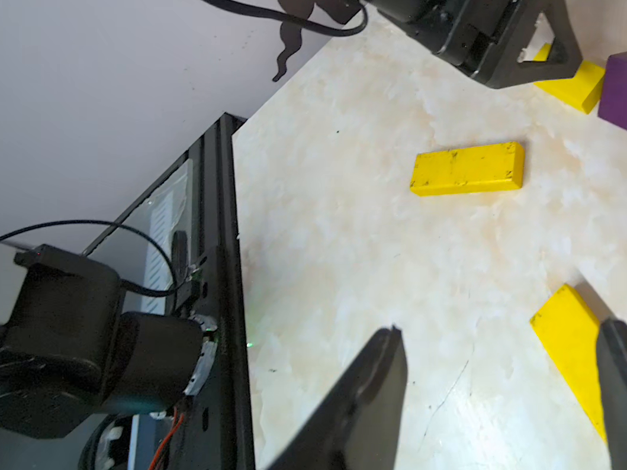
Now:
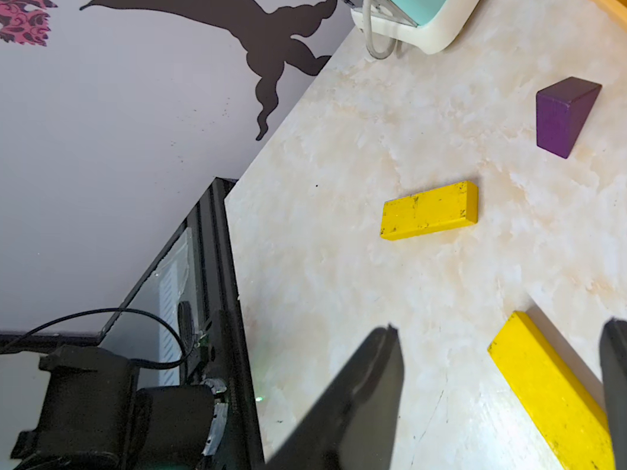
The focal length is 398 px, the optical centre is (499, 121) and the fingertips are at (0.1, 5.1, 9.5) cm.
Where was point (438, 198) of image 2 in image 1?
[481, 155]
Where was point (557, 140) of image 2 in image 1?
[625, 110]
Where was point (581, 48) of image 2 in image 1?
out of view
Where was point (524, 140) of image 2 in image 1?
[583, 108]
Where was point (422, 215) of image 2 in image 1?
[461, 171]
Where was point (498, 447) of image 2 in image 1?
[532, 429]
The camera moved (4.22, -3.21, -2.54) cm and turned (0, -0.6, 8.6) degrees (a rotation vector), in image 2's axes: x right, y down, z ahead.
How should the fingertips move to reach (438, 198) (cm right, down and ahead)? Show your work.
Match in image 1: (481, 155)
Lens distortion: small
Corrected for the turn = (481, 155) rotated by (0, 0.6, -8.6) degrees = (490, 157)
Disparity in x = 490 - 438 = 52 px
Pixels from centre = 490 - 499 = -9 px
Depth = (focal length * move right - pixels from centre * move ahead) / disparity = (398 * 4.22 - (-9) * (-2.54)) / 52 = (1679.56 - 22.86) / 52 = 1656.7 / 52 = 31.9 cm
Right of the camera: about -4.9 cm
Down from the camera: about 5.7 cm
Offset = (right, down, depth) - fingertips = (-4.9, 5.7, 31.9) - (0.1, 5.1, 9.5) = (-5.0, 0.6, 22.4) cm
Is that point where the fingertips would close? no
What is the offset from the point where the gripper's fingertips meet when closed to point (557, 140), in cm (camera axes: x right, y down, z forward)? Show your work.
Match in image 1: (625, 110)
Lens distortion: small
Corrected for the turn = (625, 110) rotated by (0, 0.6, -8.6) degrees = (627, 91)
Disparity in x = 627 - 557 = 70 px
Pixels from centre = 627 - 499 = 128 px
Depth = (focal length * move right - pixels from centre * move ahead) / disparity = (398 * 4.22 - 128 * (-2.54)) / 70 = (1679.56 - (-325.12)) / 70 = 2004.68 / 70 = 28.6 cm
Right of the camera = (x - centre x) * depth / focal length = (557 - 499) * 28.6 / 398 = 4.2 cm
Down from the camera = (y - centre y) * depth / focal length = (140 - 121) * 28.6 / 398 = 1.4 cm
Offset = (right, down, depth) - fingertips = (4.2, 1.4, 28.6) - (0.1, 5.1, 9.5) = (4.1, -3.7, 19.1) cm
Is that point where the fingertips would close? no
